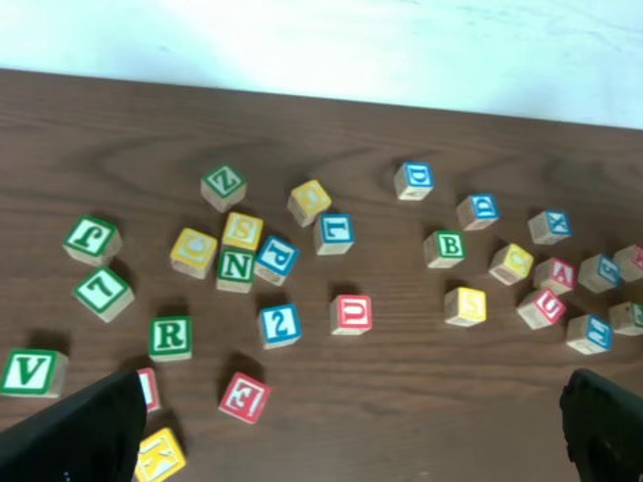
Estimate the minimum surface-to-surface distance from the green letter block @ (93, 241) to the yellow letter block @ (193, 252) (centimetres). 4.5 centimetres
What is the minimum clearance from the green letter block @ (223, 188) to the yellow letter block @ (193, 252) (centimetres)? 3.8 centimetres
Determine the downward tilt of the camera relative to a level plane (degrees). 63°
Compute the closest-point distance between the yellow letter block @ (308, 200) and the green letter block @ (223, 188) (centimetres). 4.2 centimetres
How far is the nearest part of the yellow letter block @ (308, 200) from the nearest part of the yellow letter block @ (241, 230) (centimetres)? 3.9 centimetres
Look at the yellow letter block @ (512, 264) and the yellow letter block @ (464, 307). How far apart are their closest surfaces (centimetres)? 4.7 centimetres
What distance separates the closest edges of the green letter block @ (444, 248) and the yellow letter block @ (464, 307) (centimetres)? 2.8 centimetres
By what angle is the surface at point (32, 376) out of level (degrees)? 0°
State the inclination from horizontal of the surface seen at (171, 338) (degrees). 2°
